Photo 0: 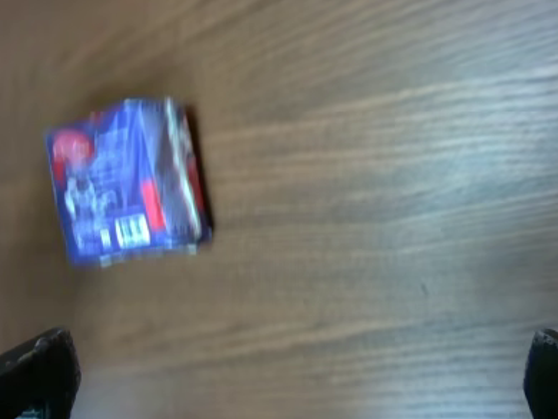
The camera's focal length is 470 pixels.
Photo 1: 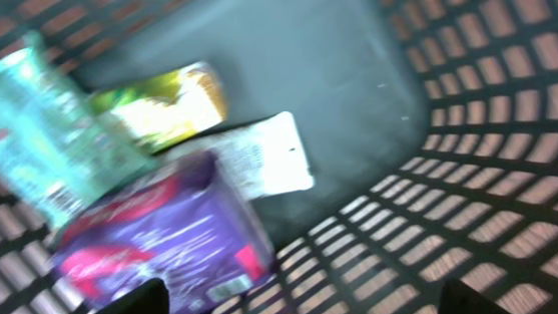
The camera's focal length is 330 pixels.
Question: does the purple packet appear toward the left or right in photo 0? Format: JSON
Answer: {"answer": "left"}

